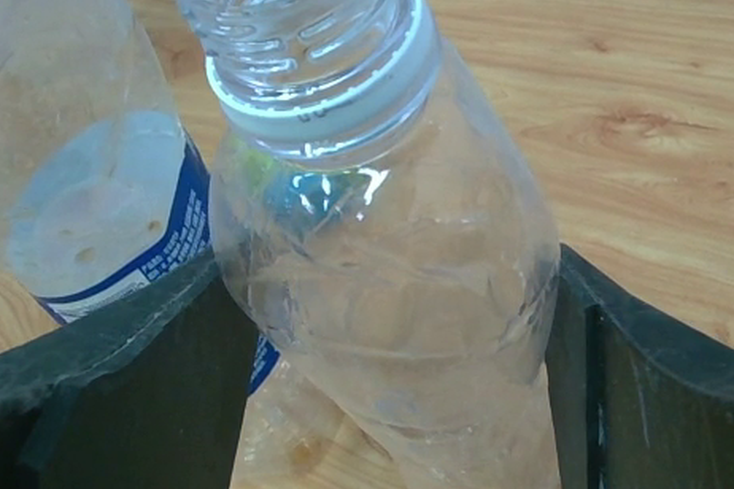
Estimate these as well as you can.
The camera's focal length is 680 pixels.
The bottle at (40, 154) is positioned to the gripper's left.
